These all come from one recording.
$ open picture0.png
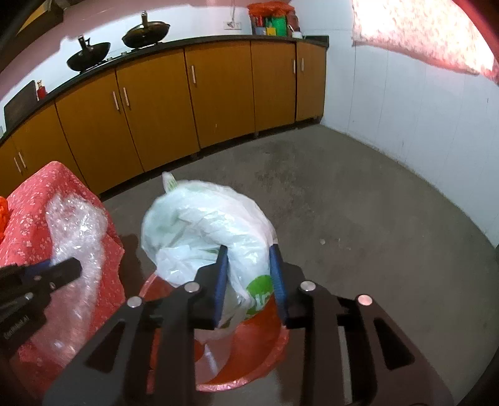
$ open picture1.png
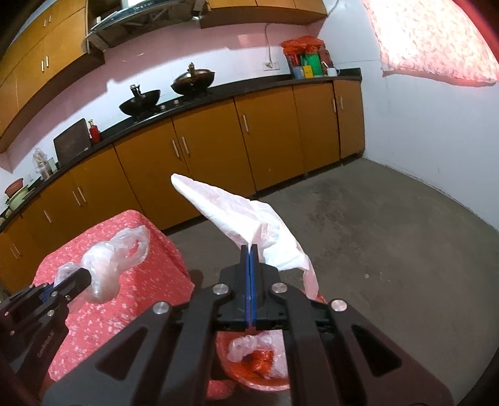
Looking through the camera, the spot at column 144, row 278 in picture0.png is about 0.611 metres away.
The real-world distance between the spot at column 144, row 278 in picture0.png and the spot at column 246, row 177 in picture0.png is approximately 0.702 metres.
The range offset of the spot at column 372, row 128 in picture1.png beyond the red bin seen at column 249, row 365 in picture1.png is 0.980 metres.
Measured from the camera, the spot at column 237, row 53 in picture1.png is 1.323 metres away.
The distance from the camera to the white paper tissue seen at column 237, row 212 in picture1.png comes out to 0.138 metres.
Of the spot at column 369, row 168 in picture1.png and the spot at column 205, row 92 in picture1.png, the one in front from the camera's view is the spot at column 205, row 92 in picture1.png.
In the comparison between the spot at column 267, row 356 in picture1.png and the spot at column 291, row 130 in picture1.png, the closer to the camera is the spot at column 267, row 356 in picture1.png.
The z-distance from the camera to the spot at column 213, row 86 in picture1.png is 1.402 metres.
